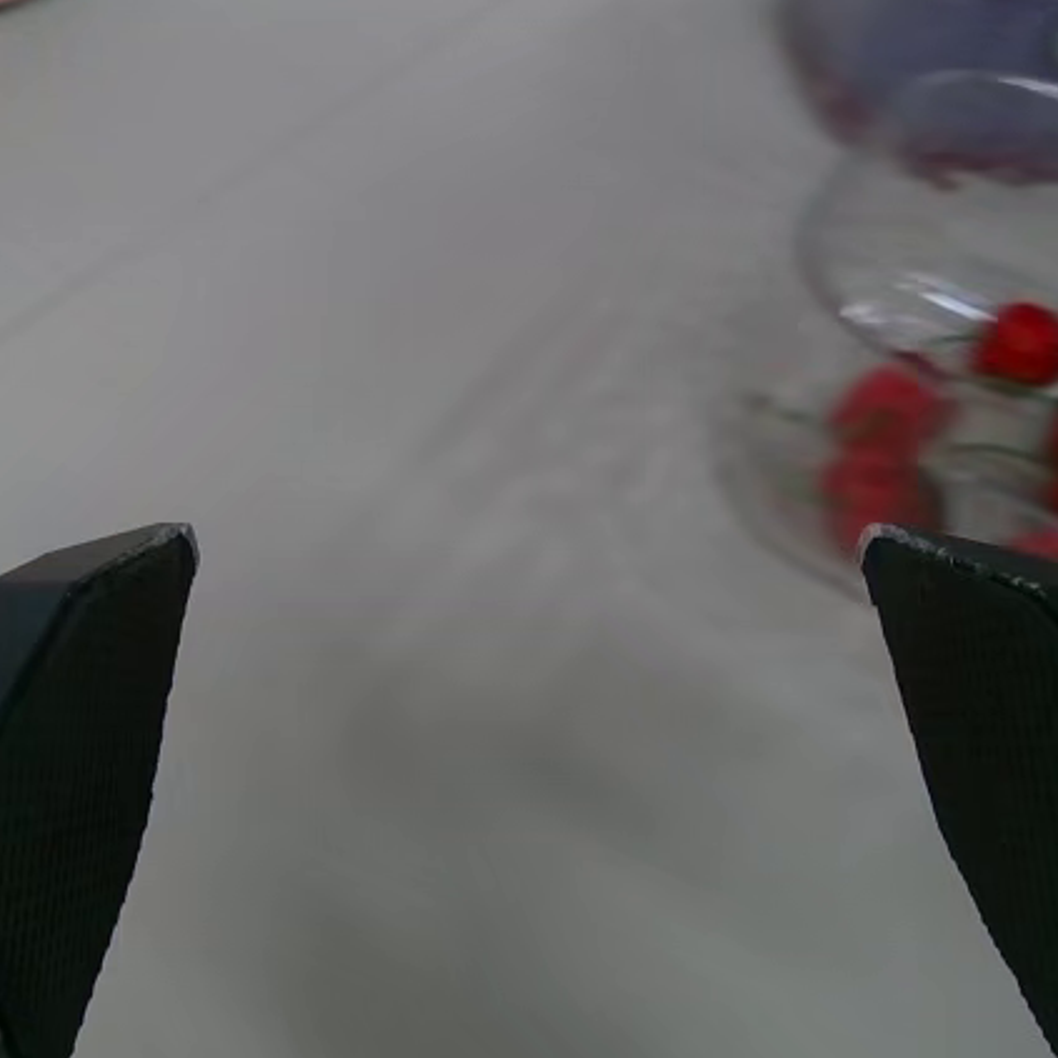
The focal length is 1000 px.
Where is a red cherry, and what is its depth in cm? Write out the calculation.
Position in the image: (1024, 346)
Endpoints: (1016, 380), (1034, 302)
Size in the image = √((1034 − 1016)² + (380 − 302)²) = 80 px
Physical size ≈ 2.6 cm
Depth = focal length × physical size / size in the image = 1000 × 2.6 / 80 = 32.5 cm
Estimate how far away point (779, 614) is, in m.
0.249
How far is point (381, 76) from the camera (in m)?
0.389
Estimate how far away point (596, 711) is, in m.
0.225
